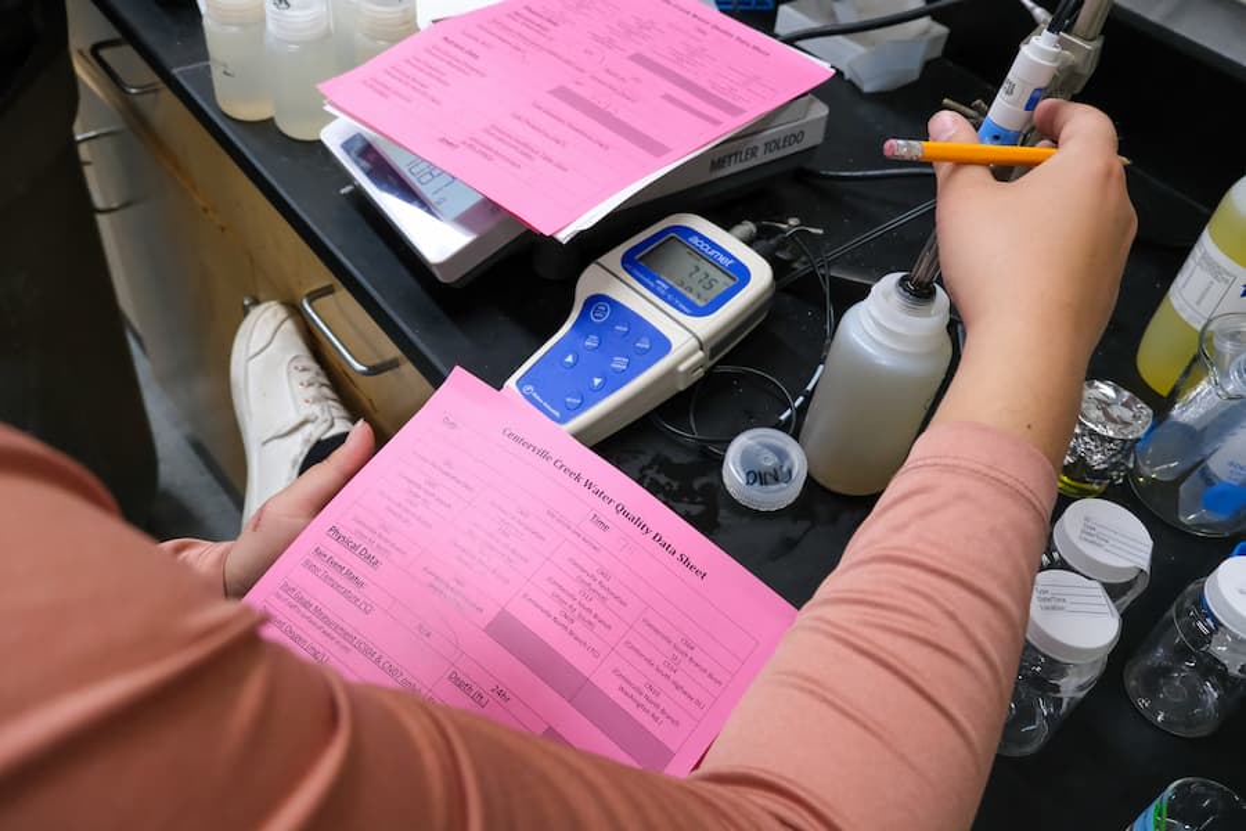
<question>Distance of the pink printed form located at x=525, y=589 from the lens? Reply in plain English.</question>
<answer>The depth is 24.5 in.</answer>
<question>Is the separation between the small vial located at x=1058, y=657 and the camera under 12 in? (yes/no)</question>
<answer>no</answer>
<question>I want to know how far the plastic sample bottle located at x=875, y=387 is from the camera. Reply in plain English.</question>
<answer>25.5 in or so.</answer>
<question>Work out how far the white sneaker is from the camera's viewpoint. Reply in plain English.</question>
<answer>Roughly 35.1 in from the viewpoint.</answer>
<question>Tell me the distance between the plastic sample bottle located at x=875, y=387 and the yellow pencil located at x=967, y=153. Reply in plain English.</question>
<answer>Somewhere around 4.9 in.</answer>
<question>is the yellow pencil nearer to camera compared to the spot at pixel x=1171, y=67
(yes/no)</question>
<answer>yes</answer>
